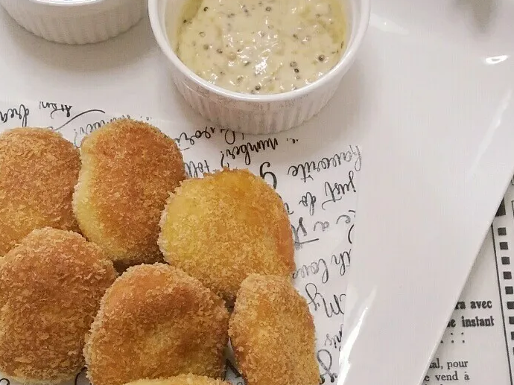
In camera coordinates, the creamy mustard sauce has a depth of 14.7 inches.
